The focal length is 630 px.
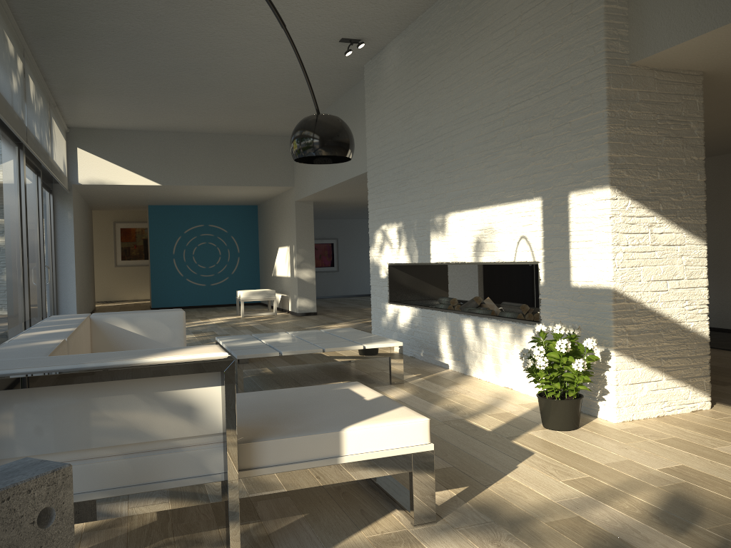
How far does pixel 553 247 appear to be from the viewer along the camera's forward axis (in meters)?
3.88

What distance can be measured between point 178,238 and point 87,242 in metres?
1.82

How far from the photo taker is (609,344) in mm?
3444

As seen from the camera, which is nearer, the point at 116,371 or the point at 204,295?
the point at 116,371

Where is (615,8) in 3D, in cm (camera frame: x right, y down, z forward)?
(136, -140, 344)

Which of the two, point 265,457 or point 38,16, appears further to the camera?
point 38,16

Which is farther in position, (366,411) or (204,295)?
(204,295)

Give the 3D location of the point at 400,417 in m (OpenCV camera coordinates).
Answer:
(0.12, 0.53, 2.22)

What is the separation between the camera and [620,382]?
3443mm

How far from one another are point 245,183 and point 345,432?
8753mm

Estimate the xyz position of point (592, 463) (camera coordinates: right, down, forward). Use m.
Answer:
(1.00, 0.87, 2.79)

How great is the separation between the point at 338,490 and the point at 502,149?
2725 millimetres

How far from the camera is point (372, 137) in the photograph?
6.75m

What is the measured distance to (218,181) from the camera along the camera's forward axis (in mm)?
10278

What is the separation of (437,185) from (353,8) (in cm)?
165

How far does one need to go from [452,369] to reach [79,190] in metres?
7.68

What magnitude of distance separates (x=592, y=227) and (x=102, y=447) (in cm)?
276

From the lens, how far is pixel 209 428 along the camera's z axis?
1946 millimetres

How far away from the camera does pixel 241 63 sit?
6732mm

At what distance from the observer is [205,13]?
5347 mm

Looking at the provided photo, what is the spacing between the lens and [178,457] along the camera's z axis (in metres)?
1.92

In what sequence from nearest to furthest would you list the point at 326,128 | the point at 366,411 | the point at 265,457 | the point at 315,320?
the point at 265,457 → the point at 366,411 → the point at 326,128 → the point at 315,320

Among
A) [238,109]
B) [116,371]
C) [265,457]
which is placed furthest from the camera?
[238,109]
